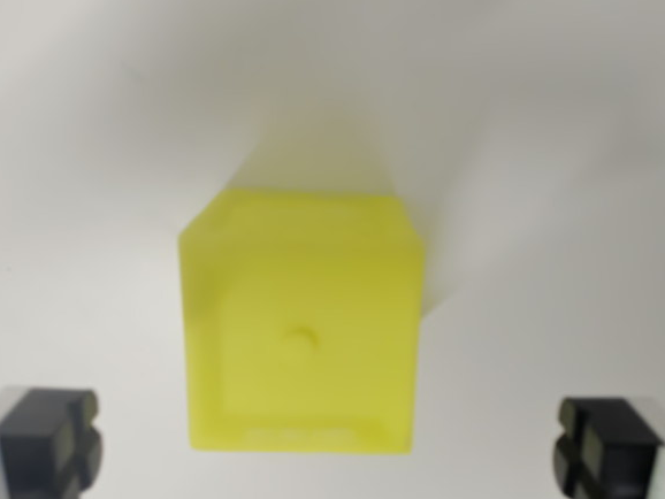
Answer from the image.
[request] From the camera's point of view, is the spot at pixel (x=142, y=253) more than 29 cm away? Return JSON.
[reply] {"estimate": false}
[request] What is the Euclidean distance between the spot at pixel (x=358, y=302) and the spot at pixel (x=142, y=253)? I need it in centimeters. Return JSON.
[reply] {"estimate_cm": 8.4}
[request] I want to know how far the spot at pixel (x=360, y=98) is from the camera. I need it in centimeters. Return JSON.
[reply] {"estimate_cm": 17.0}
[request] Need depth of the spot at pixel (x=117, y=99) from the camera. I need it in centimeters. Return JSON.
[reply] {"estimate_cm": 17.0}
[request] Of the spot at pixel (x=358, y=302) and the spot at pixel (x=476, y=175), which one is farther from the camera? Return JSON.
[reply] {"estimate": "spot at pixel (x=476, y=175)"}
[request] Estimate the camera's range to the spot at pixel (x=474, y=129). I need it in centimeters. Return JSON.
[reply] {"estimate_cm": 17.2}
